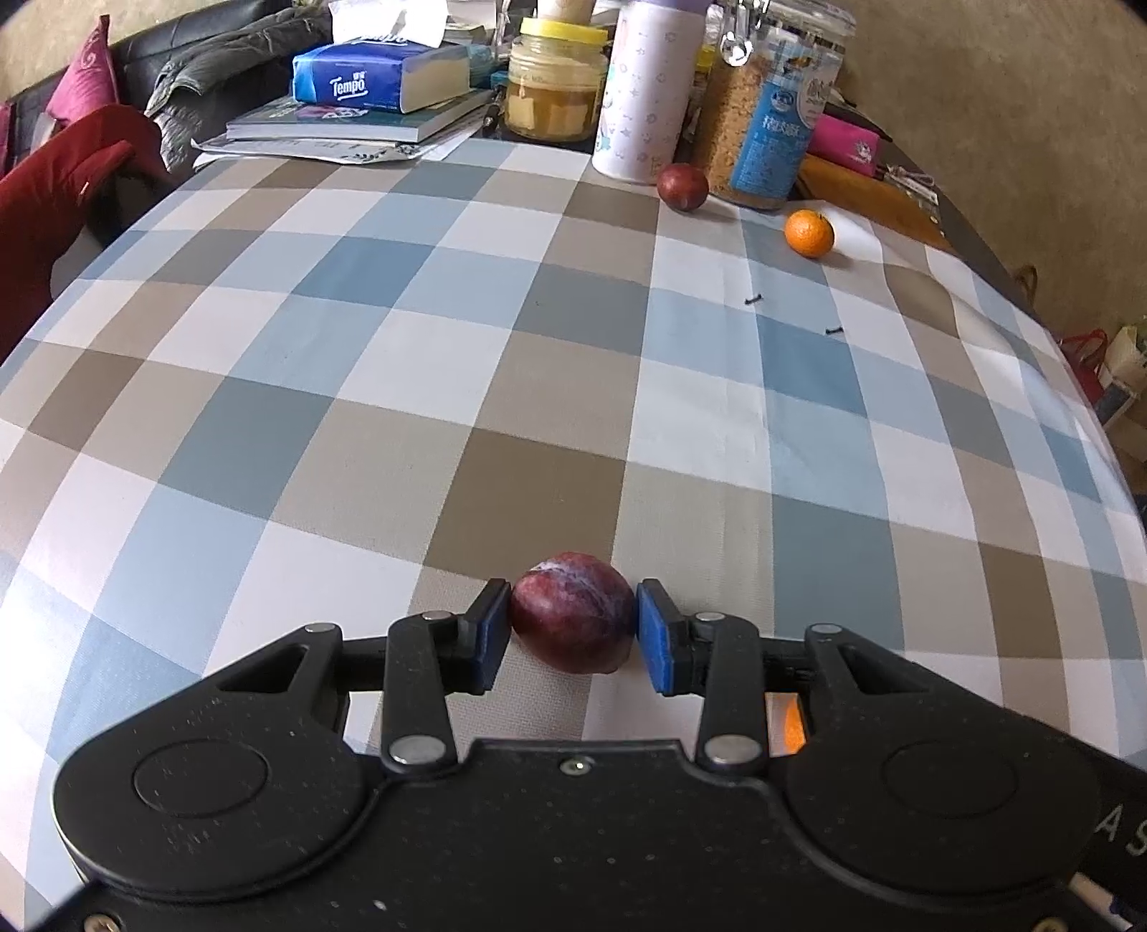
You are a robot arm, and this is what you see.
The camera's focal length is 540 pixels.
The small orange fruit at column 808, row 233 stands 0.03 m high.
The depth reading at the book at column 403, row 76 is 0.35 m.
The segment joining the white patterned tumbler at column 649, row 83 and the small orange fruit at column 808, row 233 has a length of 0.16 m.
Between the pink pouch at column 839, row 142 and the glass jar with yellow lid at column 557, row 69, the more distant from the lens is the pink pouch.
